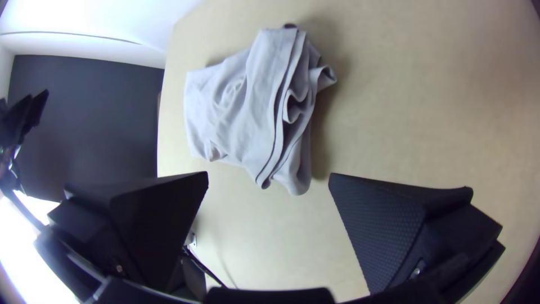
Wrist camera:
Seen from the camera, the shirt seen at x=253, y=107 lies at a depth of 247 mm.
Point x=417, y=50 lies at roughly 151 mm from the camera.
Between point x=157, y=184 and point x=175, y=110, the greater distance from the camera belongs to point x=175, y=110.
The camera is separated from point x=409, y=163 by 162 mm.
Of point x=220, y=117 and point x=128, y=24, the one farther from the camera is point x=128, y=24.
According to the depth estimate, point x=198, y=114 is 352 mm from the camera.
